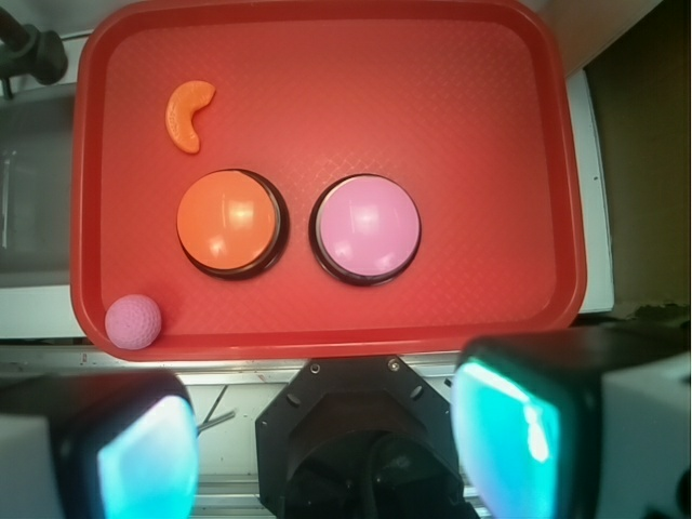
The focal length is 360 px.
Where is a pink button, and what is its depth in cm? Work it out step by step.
Pixel: (367, 228)
Edges: (326, 269), (404, 191)
Size in the image = √((404 − 326)² + (269 − 191)²) = 110 px
Actual size ≈ 8.0 cm
Distance = focal length × actual size ÷ size in the image = 360 × 8.0 ÷ 110 = 26.2 cm
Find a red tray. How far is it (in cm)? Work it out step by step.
Pixel: (324, 64)
Edges: (72, 180), (577, 180)
Size in the image = 577 − 72 = 505 px
Actual size ≈ 41.3 cm
Distance = focal length × actual size ÷ size in the image = 360 × 41.3 ÷ 505 = 29.4 cm
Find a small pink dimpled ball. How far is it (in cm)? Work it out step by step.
Pixel: (132, 320)
Edges: (105, 322), (161, 322)
Size in the image = 161 − 105 = 56 px
Actual size ≈ 3.9 cm
Distance = focal length × actual size ÷ size in the image = 360 × 3.9 ÷ 56 = 25.1 cm
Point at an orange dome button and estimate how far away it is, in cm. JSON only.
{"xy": [228, 222], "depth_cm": 25.0}
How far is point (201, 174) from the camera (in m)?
0.291
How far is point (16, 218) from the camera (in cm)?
29.8
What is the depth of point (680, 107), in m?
0.223
